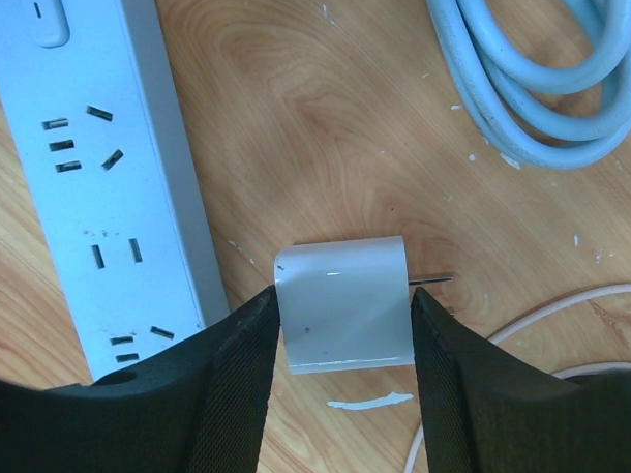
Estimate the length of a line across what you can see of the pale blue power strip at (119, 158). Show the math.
Physical span: about 4.9 cm
Edge pixels: (29, 188), (185, 137)
Apparent span = sqrt((185 - 29)^2 + (188 - 137)^2) = 164 px
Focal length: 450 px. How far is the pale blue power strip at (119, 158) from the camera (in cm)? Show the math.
Depth = focal length * physical span / apparent span = 450 * 4.9 / 164 = 13.4 cm
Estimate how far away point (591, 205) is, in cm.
15.7
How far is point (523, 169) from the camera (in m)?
0.15
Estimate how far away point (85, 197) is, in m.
0.14
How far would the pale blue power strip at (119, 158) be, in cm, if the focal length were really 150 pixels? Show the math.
Depth = focal length * physical span / apparent span = 150 * 4.9 / 164 = 4.5 cm
